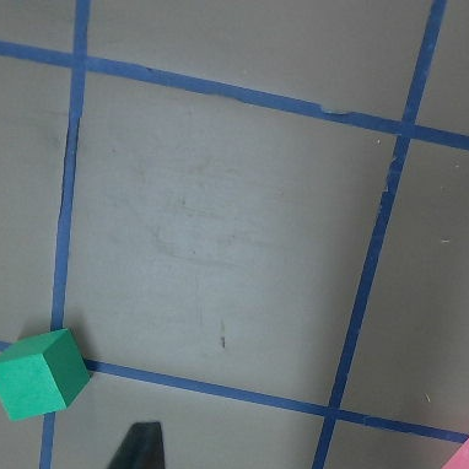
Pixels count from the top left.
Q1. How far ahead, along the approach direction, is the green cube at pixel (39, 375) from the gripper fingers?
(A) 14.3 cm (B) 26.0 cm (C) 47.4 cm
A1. B

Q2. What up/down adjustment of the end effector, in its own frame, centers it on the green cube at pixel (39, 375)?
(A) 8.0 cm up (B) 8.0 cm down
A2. B

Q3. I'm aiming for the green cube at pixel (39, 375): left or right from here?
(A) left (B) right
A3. A

